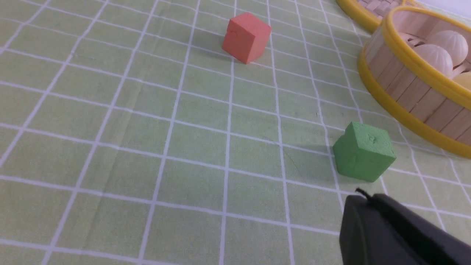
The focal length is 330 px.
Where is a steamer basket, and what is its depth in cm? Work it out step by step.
Position in the image: (424, 99)
Edges: (363, 82), (455, 82)
Size in the image = 455 − 363 = 92 px
Real size ≈ 9.7 cm
Depth = focal length × real size ÷ size in the image = 330 × 9.7 ÷ 92 = 34.8 cm
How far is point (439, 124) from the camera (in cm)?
35.4
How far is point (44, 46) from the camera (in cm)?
28.3
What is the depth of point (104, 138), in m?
0.240
